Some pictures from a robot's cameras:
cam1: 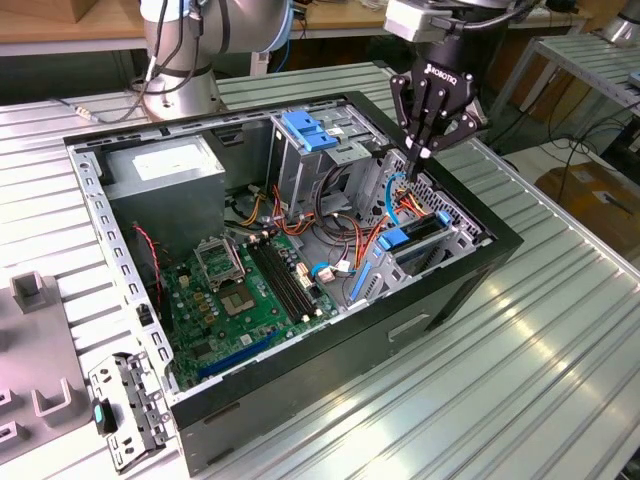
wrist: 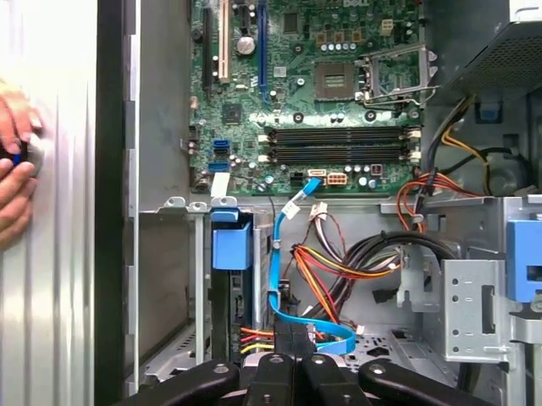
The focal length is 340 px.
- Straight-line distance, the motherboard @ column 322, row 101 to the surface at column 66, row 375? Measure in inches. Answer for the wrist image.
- approximately 17.3 inches
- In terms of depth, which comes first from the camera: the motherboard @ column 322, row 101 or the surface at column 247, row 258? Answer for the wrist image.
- the surface at column 247, row 258
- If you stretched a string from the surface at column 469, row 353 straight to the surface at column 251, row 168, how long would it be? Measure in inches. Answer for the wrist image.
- approximately 9.8 inches
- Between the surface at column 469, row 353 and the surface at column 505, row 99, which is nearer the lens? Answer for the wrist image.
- the surface at column 469, row 353
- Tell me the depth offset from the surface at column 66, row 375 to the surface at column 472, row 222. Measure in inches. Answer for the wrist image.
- approximately -6.6 inches
